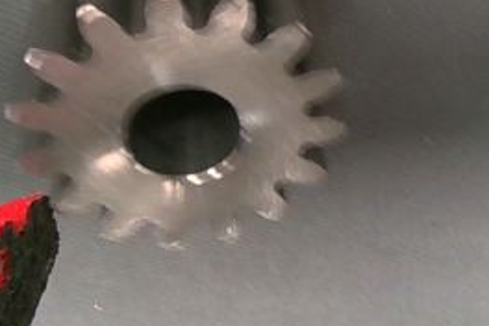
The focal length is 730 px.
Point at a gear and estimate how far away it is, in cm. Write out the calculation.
Location: (180, 121)
Edges: (60, 35), (333, 141)
Size in pixels = √((333 − 60)² + (141 − 35)²) = 293 px
Real size ≈ 3.7 cm
Depth = focal length × real size / size in pixels = 730 × 3.7 / 293 = 9.2 cm
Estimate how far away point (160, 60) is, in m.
0.085
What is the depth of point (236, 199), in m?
0.100
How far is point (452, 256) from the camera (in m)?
0.157
